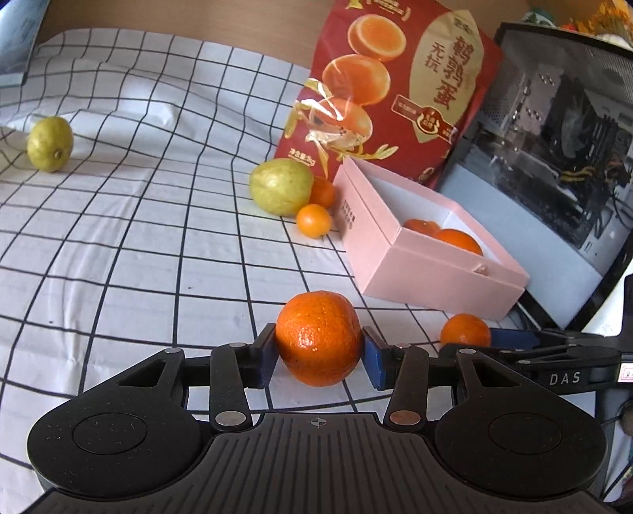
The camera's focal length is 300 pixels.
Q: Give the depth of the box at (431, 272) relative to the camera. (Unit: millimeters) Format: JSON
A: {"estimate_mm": 238}
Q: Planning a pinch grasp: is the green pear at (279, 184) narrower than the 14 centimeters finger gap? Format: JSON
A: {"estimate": true}
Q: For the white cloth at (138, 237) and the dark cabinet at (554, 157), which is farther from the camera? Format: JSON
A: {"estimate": "dark cabinet"}
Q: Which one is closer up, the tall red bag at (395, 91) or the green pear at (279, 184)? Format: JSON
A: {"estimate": "green pear"}
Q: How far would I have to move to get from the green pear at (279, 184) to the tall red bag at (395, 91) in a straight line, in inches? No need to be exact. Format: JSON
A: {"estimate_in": 9}
